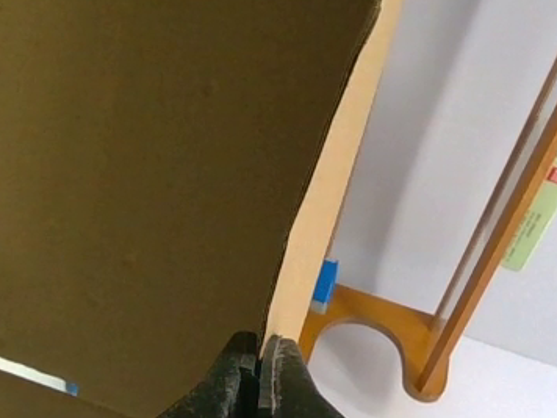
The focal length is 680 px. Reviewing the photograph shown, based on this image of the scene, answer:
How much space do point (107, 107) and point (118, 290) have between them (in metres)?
0.050

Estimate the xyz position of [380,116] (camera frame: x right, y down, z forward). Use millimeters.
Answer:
(99, -88, 663)

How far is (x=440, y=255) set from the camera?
0.743 meters

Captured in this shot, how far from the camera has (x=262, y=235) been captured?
177mm

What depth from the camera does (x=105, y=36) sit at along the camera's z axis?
17.3 centimetres

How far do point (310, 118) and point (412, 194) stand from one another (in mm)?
557

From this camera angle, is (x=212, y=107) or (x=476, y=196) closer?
(x=212, y=107)

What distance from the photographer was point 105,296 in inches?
7.53

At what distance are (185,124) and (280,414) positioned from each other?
0.099 meters

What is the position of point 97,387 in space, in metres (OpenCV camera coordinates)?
(-0.053, 0.053, 0.197)

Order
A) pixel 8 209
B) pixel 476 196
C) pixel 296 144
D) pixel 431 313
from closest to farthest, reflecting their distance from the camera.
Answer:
pixel 296 144 → pixel 8 209 → pixel 476 196 → pixel 431 313

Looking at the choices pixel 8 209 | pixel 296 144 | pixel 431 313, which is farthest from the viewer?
pixel 431 313

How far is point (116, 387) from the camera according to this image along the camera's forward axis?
196mm

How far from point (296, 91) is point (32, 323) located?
10.3 cm

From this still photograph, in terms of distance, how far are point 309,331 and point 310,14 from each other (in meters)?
0.543

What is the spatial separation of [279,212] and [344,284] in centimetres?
64.6

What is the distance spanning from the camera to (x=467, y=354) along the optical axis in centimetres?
75.8

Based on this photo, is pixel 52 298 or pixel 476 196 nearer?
pixel 52 298

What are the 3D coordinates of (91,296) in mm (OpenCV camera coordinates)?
(-53, 25, 192)

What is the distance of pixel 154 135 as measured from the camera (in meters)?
0.177

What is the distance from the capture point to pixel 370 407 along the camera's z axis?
0.690m

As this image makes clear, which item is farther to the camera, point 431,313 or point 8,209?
point 431,313

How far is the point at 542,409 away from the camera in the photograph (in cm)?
71.8
